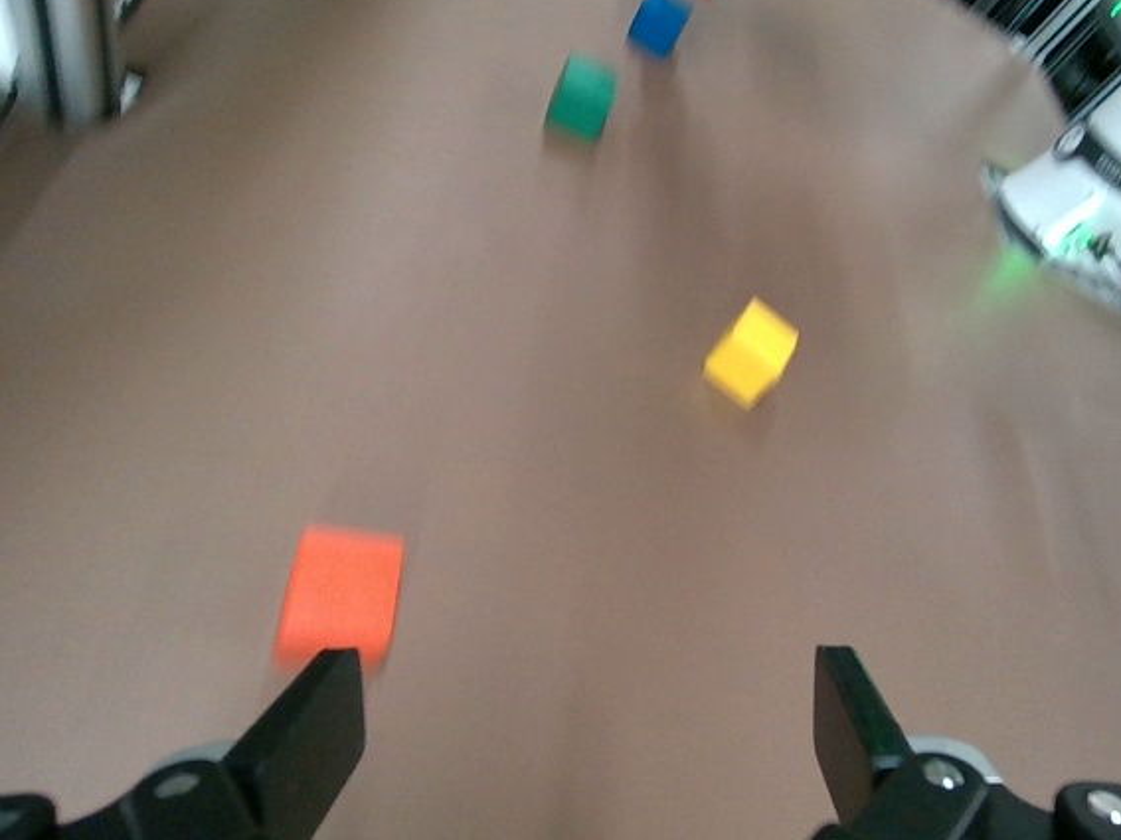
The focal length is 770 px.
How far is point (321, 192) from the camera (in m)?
0.56
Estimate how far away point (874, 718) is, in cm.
12.0
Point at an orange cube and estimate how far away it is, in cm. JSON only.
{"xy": [344, 578], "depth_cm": 38.0}
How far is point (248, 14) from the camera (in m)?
0.62
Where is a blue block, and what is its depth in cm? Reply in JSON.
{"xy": [661, 18], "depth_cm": 84.0}
